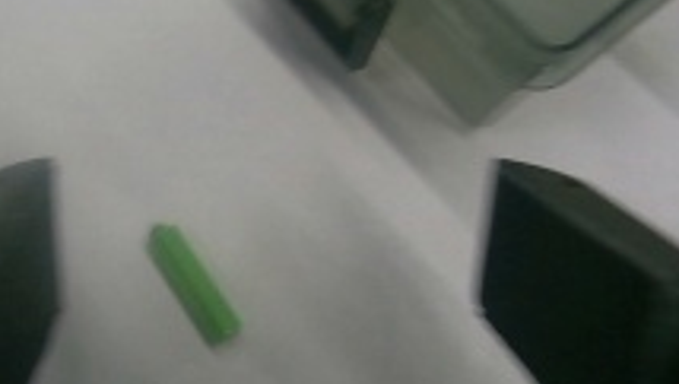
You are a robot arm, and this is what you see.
Q: Which is the far one, point (103, 325) or point (582, 14)?
A: point (582, 14)
Q: how far apart the small green peg near (195, 287) and point (566, 141)
A: around 3.1 in
Q: Which is the far one, point (20, 14) or point (4, 245)?
A: point (20, 14)
Q: How much distance lies between point (474, 220) and point (582, 14), point to point?
A: around 1.9 in
Q: How much distance separates the camera from the small green peg near (195, 287)?
A: around 5.1 in
Q: camera to point (118, 268) distance pls
A: around 5.3 in
Q: How far does the camera sit from point (566, 141)?
A: around 5.8 in
